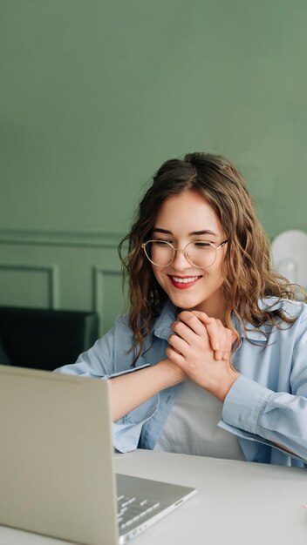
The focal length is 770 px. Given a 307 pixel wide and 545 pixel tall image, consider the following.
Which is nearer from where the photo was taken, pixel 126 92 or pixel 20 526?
pixel 20 526

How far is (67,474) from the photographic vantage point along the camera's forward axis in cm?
101

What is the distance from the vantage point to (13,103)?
12.7 feet

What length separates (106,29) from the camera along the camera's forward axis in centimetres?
365

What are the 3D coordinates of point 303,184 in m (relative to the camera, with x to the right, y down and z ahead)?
(0.66, -0.39, 3.38)

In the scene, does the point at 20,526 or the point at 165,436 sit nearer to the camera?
the point at 20,526

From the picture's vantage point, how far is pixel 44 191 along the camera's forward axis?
3.85 metres

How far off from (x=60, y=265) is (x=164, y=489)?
2.68 metres

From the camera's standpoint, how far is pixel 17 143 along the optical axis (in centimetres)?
388

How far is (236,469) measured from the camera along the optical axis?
139cm

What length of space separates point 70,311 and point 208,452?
2.05 meters

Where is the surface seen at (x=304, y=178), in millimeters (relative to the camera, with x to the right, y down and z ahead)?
(667, -413, 3375)

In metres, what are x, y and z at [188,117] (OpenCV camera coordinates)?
(0.16, -0.72, 3.54)

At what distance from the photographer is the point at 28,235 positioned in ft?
12.8

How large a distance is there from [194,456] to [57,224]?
2498 millimetres

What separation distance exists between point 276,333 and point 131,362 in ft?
1.15

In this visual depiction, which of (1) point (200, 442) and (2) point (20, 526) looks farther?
(1) point (200, 442)

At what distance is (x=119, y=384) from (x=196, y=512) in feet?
1.43

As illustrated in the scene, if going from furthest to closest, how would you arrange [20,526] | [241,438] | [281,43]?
1. [281,43]
2. [241,438]
3. [20,526]

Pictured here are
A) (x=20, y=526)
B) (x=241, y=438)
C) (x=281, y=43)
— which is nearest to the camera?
(x=20, y=526)

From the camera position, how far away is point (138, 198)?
3.66m

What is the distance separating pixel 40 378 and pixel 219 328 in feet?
2.12

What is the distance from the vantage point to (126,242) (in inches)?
145
